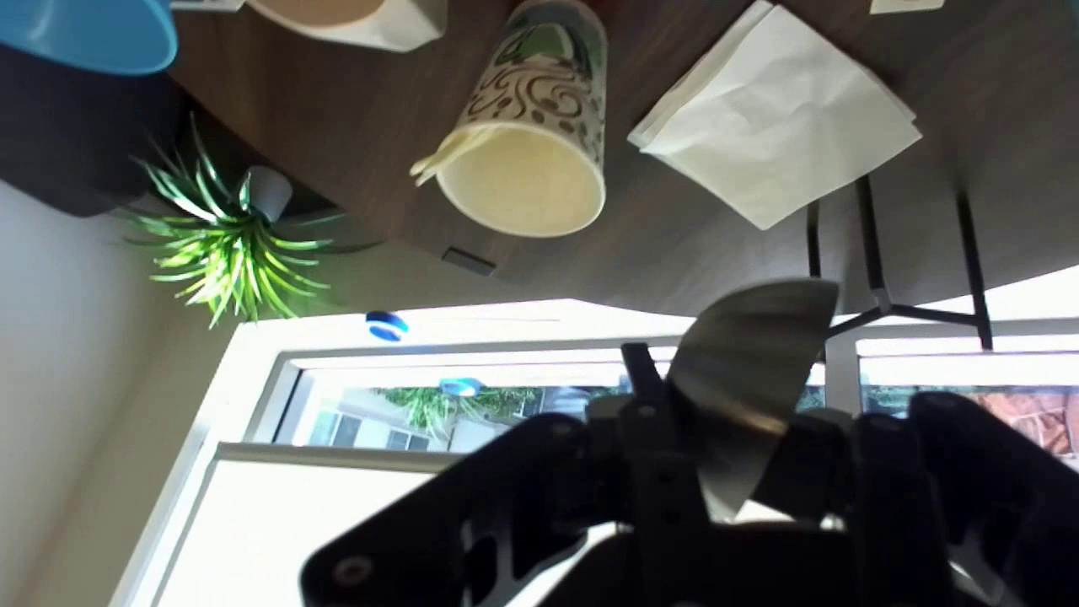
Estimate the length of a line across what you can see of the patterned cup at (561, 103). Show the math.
True size: about 12.7 cm
Edges: (483, 225), (606, 35)
Size in pixels = sqrt((606 - 483)^2 + (225 - 35)^2) = 226 px
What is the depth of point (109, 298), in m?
1.371
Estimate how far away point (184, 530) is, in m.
1.278
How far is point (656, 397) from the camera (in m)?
0.136
